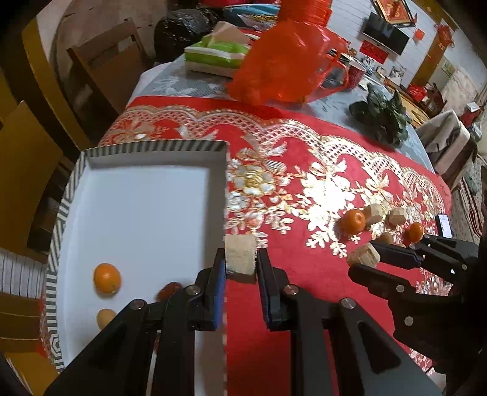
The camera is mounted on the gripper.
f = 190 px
xyz of the pale sugarcane chunk relative to the camera, in mm, axes x right, y down, z forward. (-2, 30, 110)
